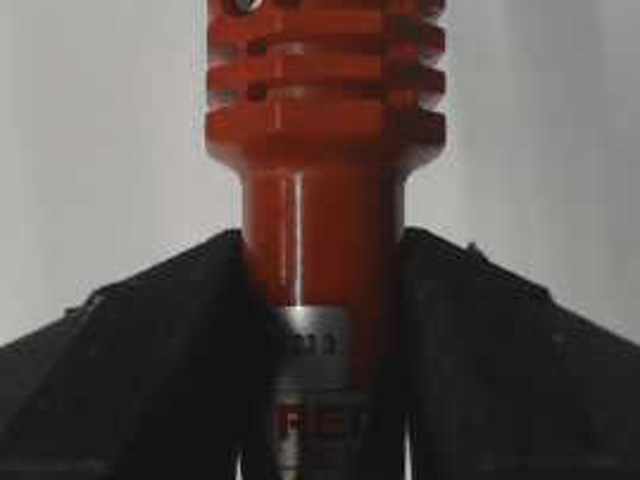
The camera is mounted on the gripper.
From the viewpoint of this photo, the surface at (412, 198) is 8.4 in away.
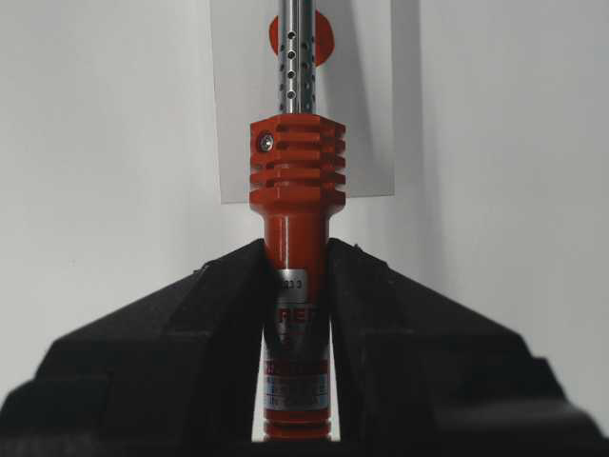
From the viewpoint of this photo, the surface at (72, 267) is 8.2 in away.
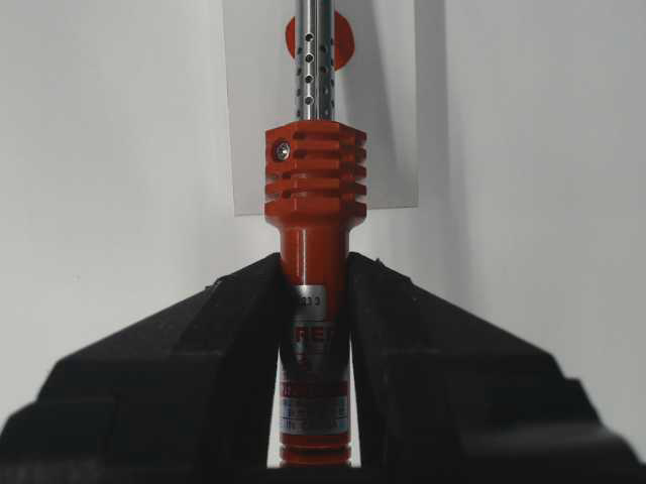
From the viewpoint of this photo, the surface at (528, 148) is 8.4 in away.
